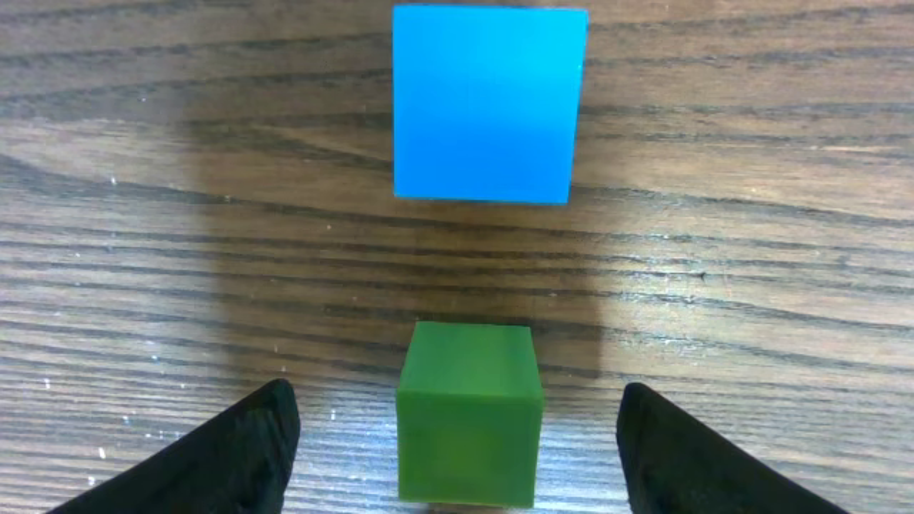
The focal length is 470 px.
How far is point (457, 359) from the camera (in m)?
0.091
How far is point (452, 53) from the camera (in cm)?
6.2
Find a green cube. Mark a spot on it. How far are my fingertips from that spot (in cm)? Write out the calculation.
Where the fingertips would meet: pixel (456, 405), depth ≈ 9.9 cm
Green cube: pixel (470, 407), depth ≈ 8.1 cm
Forward = object depth − fingertip depth = 8.1 − 9.9 = -1.8 cm
Right of the fingertips ≈ 0.2 cm
Down from the fingertips ≈ -0.5 cm
Distance = √(forward² + right² + down²) = √((-1.8)² + 0.2² + (-0.5)²) = 1.9 cm
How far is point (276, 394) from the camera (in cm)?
8.4
